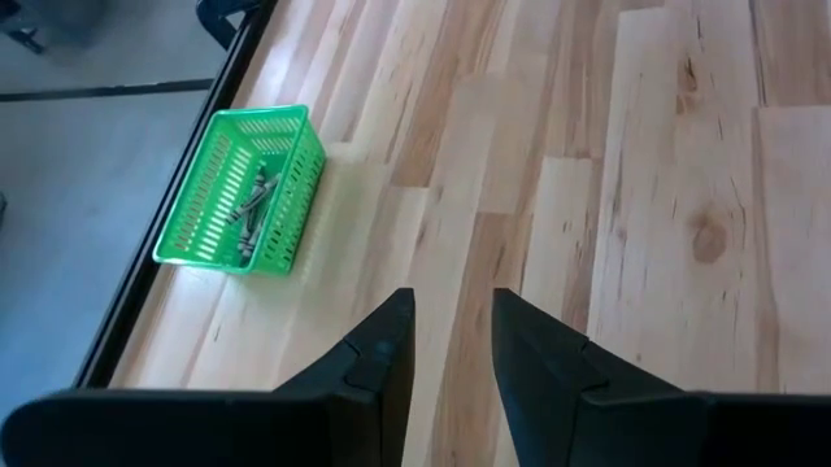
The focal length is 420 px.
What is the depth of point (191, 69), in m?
2.195
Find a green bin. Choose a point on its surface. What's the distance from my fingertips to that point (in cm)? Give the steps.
Where the fingertips would meet: pixel (457, 310), depth ≈ 11.0 cm
Green bin: pixel (255, 136), depth ≈ 41.1 cm
Ahead = object depth - fingertip depth = 41.1 - 11.0 = 30.1 cm
Right of the fingertips ≈ -17.0 cm
Down from the fingertips ≈ -11.7 cm
Distance = √(ahead² + right² + down²) = √(30.1² + (-17.0)² + (-11.7)²) = 36.5 cm
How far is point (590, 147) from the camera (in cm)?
31.4
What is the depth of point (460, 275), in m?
0.312
